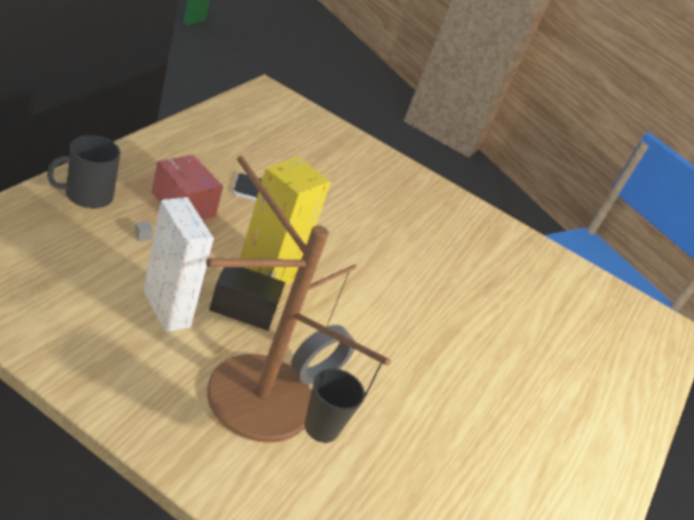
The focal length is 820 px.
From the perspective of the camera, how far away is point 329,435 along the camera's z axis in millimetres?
1011

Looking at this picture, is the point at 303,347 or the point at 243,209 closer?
the point at 303,347

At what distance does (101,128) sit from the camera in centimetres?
200.8

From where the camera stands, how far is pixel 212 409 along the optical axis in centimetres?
113.8

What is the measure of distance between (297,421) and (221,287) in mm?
244

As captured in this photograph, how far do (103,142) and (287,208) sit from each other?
0.380 meters

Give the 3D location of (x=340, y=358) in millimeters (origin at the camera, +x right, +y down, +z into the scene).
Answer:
(-10, 146, 1218)

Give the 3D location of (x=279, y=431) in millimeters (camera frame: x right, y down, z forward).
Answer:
(-94, 238, 1136)

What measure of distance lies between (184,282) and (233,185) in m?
0.423

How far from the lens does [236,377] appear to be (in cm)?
118.7

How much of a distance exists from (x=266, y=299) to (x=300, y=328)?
0.096 m

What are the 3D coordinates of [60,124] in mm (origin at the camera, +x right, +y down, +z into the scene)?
(-659, -312, 1861)

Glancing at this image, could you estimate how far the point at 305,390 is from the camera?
1.209 meters

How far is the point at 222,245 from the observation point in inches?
56.13

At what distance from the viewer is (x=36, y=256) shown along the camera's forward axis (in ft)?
4.159

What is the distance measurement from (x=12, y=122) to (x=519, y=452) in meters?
1.226

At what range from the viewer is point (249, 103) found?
1828 millimetres

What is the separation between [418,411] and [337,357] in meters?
0.158

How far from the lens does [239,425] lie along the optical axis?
1122 mm
